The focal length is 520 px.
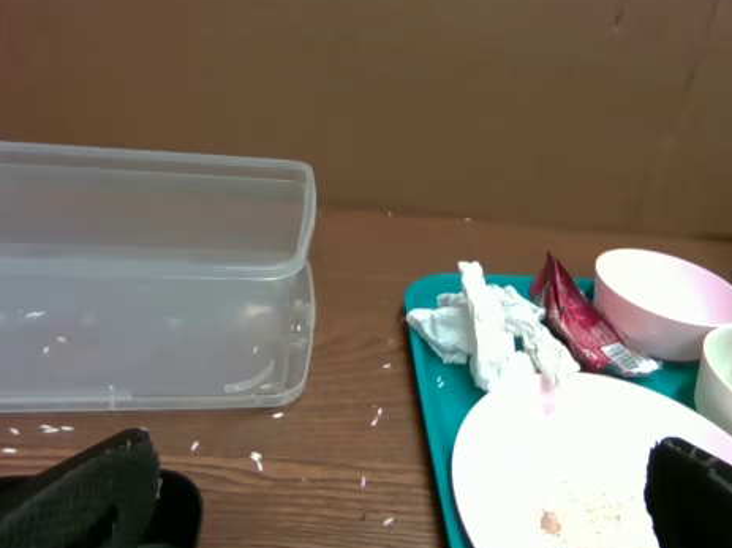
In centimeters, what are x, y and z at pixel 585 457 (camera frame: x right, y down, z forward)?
(13.1, 10.9, 29.5)

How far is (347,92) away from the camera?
550 millimetres

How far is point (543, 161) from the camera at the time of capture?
581 mm

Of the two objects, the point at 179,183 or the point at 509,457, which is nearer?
the point at 509,457

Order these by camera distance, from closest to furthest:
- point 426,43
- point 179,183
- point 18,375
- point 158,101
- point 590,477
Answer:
point 590,477 → point 18,375 → point 179,183 → point 426,43 → point 158,101

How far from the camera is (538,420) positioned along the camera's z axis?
307mm

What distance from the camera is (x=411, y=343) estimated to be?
1.308ft

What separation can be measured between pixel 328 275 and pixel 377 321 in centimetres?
8.2

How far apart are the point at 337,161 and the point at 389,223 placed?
92 mm

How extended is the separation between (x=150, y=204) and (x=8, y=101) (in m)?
0.273

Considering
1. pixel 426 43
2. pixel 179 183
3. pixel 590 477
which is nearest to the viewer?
pixel 590 477

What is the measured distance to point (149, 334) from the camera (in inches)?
11.58

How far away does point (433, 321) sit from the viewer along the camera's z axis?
0.367 m

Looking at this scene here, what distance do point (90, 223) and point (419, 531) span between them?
359 mm

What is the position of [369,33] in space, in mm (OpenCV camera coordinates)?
(4, -243, 520)

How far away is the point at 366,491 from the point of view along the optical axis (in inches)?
11.13

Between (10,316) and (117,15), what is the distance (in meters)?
0.370

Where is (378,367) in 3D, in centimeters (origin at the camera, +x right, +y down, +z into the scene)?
(1.0, 6.8, 37.3)

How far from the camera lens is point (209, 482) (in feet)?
0.926

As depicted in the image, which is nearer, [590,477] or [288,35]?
[590,477]

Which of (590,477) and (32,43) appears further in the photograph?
(32,43)

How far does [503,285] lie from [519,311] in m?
0.084

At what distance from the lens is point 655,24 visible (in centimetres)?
50.3
